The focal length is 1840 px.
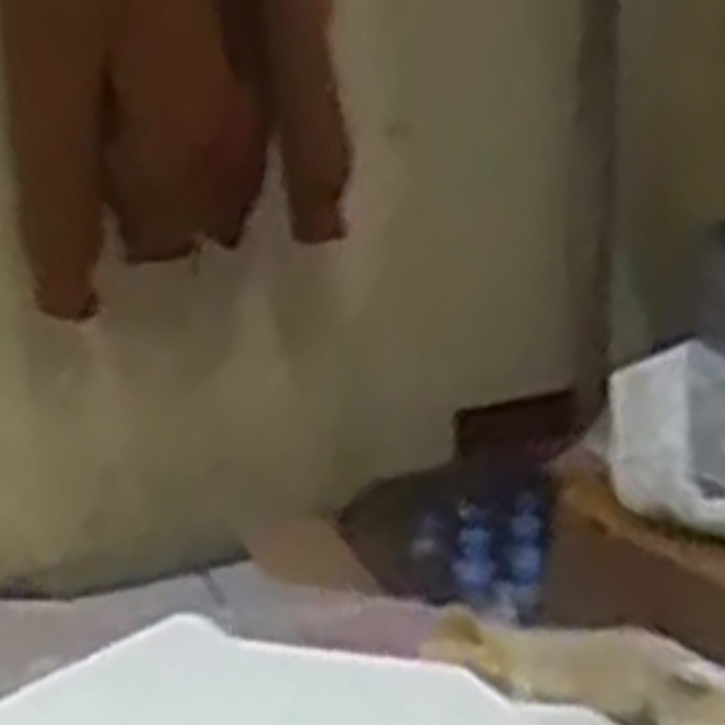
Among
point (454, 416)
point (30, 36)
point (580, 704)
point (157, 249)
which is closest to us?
point (580, 704)

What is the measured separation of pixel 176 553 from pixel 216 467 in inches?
4.27

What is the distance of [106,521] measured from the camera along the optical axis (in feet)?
6.58

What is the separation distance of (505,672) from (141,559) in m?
1.42

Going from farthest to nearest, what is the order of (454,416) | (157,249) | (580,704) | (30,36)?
1. (454,416)
2. (157,249)
3. (30,36)
4. (580,704)

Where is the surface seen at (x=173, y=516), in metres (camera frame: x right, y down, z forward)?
(-0.212, 0.173, 2.084)

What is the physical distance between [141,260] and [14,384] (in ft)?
0.60

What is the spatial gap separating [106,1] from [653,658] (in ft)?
3.78

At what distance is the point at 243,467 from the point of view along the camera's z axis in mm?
2087

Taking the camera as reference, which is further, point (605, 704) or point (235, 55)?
point (235, 55)

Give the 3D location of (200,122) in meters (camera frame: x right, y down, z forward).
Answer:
(-0.164, -0.244, 1.863)

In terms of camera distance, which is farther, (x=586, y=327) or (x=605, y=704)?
(x=586, y=327)

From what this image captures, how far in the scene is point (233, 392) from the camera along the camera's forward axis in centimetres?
205.0

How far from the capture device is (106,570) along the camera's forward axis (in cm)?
202.1

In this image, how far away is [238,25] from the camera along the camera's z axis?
71.49 inches

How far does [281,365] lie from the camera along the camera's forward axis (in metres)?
2.06

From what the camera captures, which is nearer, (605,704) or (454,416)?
(605,704)

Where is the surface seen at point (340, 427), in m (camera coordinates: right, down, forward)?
(-0.024, 0.074, 2.102)

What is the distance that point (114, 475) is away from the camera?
6.606ft

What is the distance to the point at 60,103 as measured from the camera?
5.644 feet

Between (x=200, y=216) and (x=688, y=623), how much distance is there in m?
0.81

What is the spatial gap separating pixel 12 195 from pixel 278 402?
42.7 centimetres

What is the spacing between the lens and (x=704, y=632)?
1.33 m
